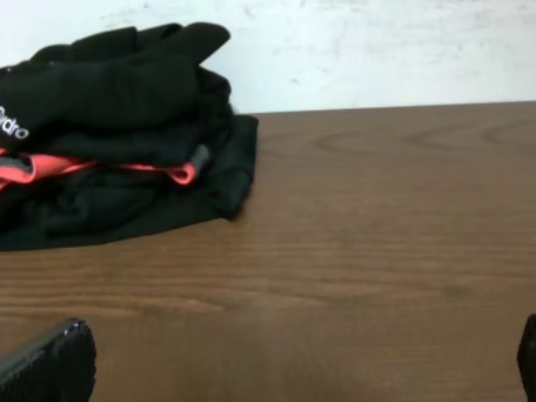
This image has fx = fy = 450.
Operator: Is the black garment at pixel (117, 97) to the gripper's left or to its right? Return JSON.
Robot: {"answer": "left"}
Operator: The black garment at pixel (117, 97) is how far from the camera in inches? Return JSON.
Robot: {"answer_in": 13.6}
